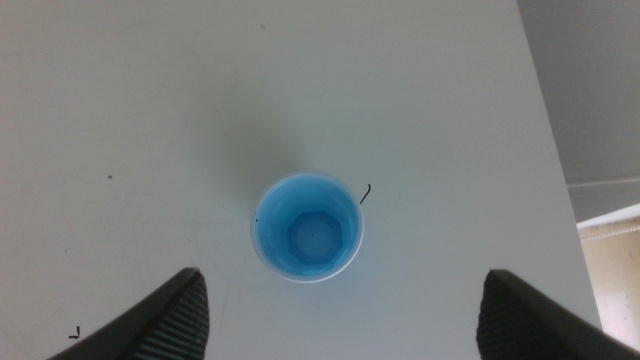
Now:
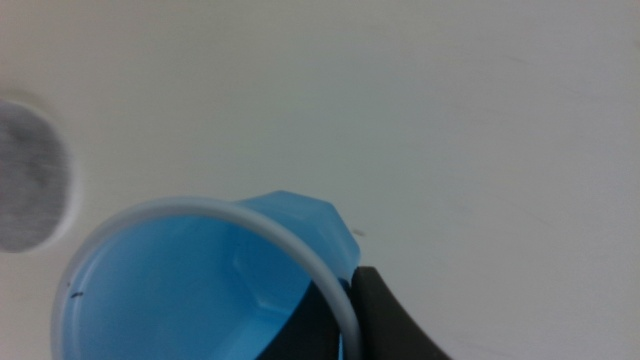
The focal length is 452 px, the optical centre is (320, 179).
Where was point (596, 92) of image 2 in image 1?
[232, 56]
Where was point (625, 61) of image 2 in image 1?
[244, 36]
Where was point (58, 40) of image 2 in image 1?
out of view
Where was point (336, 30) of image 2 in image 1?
[72, 63]
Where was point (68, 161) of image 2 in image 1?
out of view
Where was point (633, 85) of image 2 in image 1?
[252, 47]
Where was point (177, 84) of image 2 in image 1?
out of view
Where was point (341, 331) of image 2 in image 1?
on the gripper
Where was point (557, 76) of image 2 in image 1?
[208, 54]
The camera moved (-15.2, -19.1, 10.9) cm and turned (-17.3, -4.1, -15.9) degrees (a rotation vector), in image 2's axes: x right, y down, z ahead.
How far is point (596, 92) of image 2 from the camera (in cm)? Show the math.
Same point in image 1: (232, 56)
Lens distortion: small
With the camera's turn undone = (232, 56) rotated by (17.3, 4.1, 15.9) degrees = (317, -124)
Disparity in x = 317 - 596 = -279 px
Pixels from centre = 317 - 320 = -3 px
Depth = (focal length * move right - pixels from centre * move ahead) / disparity = (452 * (-15.2) - (-3) * 10.9) / (-279) = (-6870.4 - (-32.7)) / (-279) = -6837.7 / (-279) = 24.5 cm
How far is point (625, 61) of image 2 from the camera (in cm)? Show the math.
Same point in image 1: (244, 36)
Lens distortion: small
With the camera's turn undone = (244, 36) rotated by (17.3, 4.1, 15.9) degrees = (336, -147)
Disparity in x = 336 - 625 = -289 px
Pixels from centre = 336 - 320 = 16 px
Depth = (focal length * move right - pixels from centre * move ahead) / disparity = (452 * (-15.2) - 16 * 10.9) / (-289) = (-6870.4 - 174.4) / (-289) = -7044.8 / (-289) = 24.4 cm
